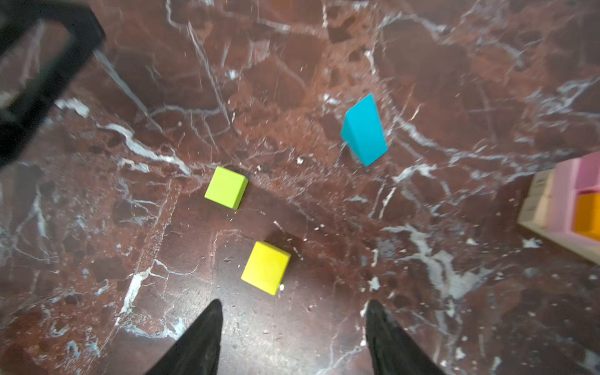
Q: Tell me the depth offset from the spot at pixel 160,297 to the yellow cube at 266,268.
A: Around -3.0cm
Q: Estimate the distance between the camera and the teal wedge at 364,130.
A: Around 19.4cm
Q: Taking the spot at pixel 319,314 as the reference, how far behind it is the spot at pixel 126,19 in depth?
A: Around 8.0cm
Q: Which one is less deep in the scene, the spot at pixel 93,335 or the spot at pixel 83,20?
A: The spot at pixel 83,20
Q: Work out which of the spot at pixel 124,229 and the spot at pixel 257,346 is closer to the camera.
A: The spot at pixel 257,346
